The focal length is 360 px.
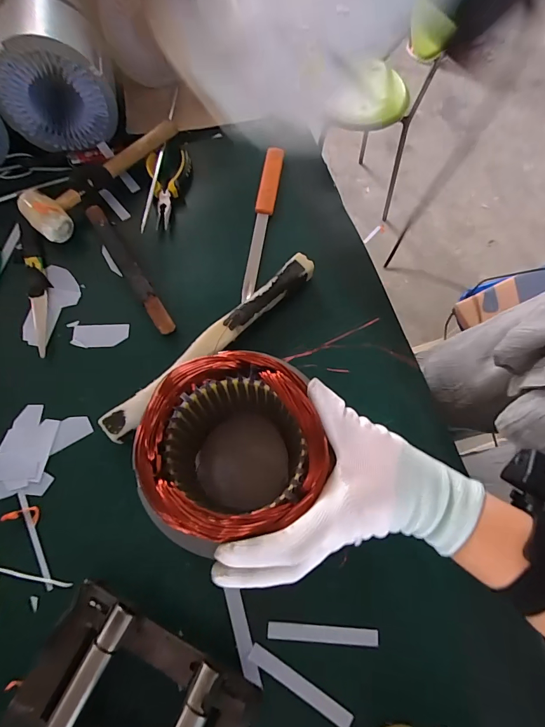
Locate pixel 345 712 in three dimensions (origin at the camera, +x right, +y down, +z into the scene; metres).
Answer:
(0.070, 0.335, 0.347)

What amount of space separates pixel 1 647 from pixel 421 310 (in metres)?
1.383

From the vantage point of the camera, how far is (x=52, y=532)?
0.390 metres

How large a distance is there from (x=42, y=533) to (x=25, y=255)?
365 millimetres

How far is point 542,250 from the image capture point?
1523 millimetres

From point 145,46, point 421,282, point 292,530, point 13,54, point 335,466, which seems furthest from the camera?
point 421,282

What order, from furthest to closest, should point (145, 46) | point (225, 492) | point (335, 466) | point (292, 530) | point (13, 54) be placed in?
point (145, 46) → point (13, 54) → point (225, 492) → point (335, 466) → point (292, 530)

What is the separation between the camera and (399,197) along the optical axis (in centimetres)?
161.3

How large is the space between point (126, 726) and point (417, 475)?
0.353 metres

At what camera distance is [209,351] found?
435mm

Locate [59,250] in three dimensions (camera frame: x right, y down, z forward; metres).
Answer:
(-0.302, -0.161, 0.512)

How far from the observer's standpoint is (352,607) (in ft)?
1.313

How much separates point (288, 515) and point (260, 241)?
0.398 meters

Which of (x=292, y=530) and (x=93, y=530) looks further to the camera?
(x=93, y=530)

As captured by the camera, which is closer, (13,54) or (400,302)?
(13,54)

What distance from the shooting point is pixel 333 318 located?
51.2 cm

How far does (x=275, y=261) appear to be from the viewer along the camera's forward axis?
1.701 ft

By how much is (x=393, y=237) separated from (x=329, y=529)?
4.846ft

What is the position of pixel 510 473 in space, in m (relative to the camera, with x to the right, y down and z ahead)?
(0.185, 0.086, 0.281)

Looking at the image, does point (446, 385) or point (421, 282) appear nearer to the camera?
point (446, 385)

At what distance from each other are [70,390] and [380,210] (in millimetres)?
1422

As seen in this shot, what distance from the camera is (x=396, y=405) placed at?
462mm

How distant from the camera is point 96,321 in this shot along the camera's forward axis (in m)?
0.476
